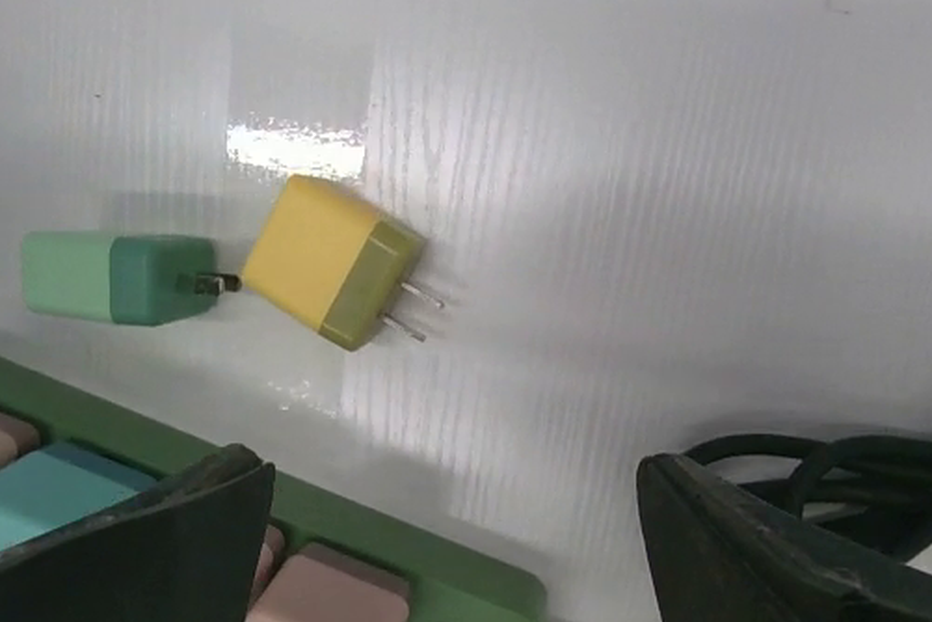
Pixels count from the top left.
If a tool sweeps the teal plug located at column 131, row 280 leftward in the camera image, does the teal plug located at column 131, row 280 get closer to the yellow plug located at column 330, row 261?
no
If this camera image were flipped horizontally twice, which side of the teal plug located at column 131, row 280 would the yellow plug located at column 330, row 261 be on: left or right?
right
